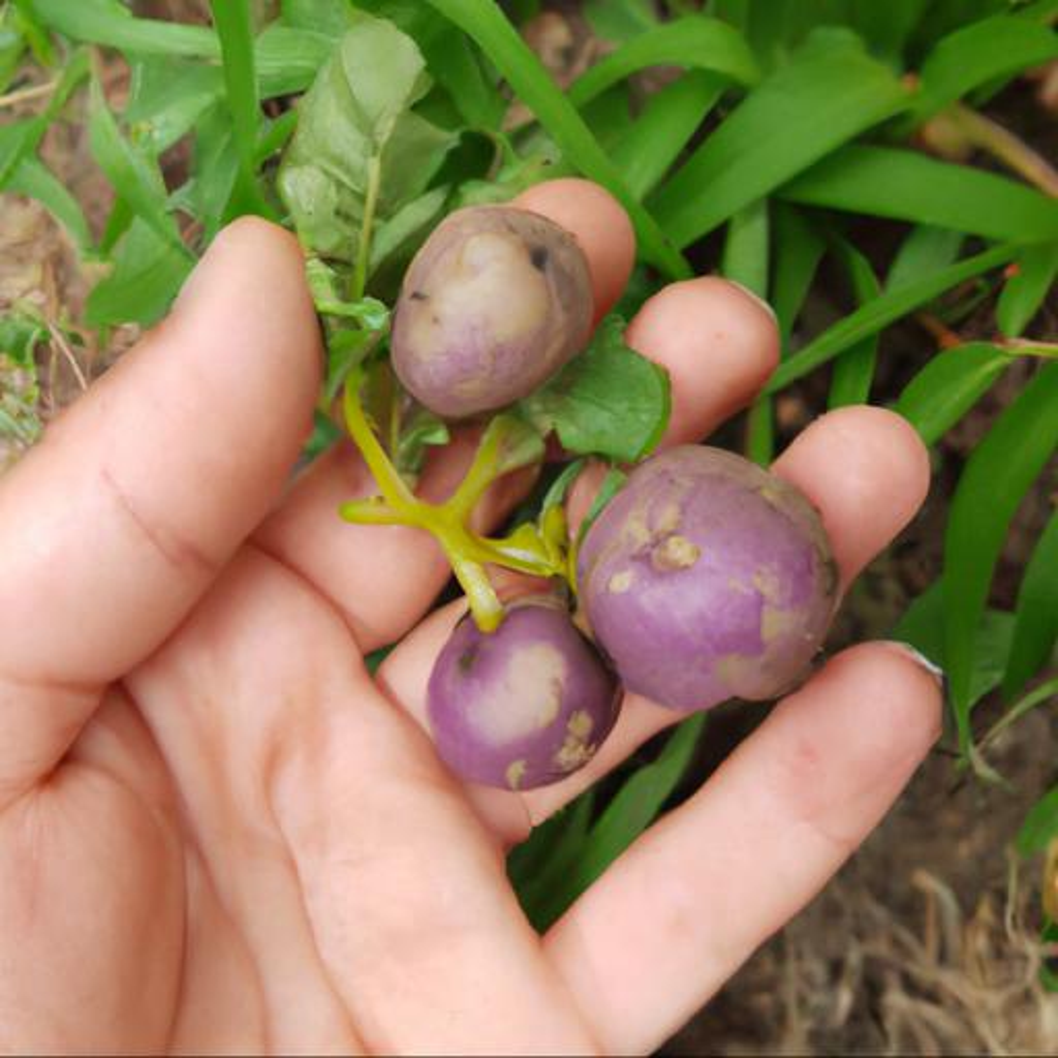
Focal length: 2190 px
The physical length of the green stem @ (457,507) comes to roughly 0.030m.
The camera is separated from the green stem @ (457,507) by 0.240m.
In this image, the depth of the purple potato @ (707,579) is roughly 0.212m.
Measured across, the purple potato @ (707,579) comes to 0.026m.
